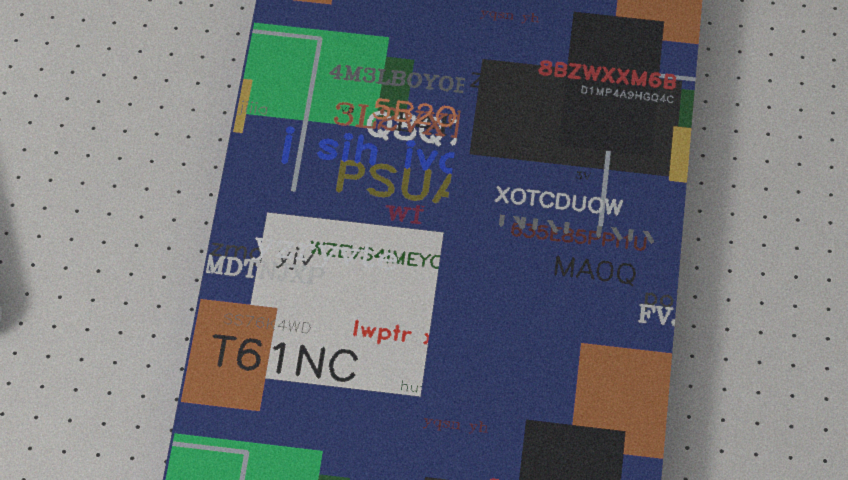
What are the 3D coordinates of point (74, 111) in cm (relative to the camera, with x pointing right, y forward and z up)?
(-10.6, 73.4, 3.9)

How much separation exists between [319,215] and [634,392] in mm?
106

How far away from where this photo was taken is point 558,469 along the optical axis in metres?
0.667

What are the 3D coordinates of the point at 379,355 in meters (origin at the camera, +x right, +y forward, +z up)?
(-0.013, 0.684, -0.033)

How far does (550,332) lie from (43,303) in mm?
147

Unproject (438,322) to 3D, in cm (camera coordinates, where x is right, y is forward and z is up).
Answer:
(0.4, 68.9, -2.3)

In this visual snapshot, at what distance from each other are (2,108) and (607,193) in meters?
0.185

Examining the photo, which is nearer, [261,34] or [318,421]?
[318,421]

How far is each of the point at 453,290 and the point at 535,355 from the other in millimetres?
31

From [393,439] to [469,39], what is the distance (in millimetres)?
135

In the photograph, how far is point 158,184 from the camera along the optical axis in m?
0.722

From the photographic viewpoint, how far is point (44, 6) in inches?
29.64

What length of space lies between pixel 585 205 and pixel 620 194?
1.1 centimetres

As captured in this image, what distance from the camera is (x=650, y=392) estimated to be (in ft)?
2.226

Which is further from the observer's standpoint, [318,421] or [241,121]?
[241,121]

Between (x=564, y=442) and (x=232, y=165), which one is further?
(x=232, y=165)

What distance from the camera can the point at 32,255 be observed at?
2.329 feet

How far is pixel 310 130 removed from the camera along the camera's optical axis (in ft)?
2.362

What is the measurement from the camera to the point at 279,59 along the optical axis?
0.732 metres

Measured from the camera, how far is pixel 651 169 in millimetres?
714

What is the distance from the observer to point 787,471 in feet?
2.224
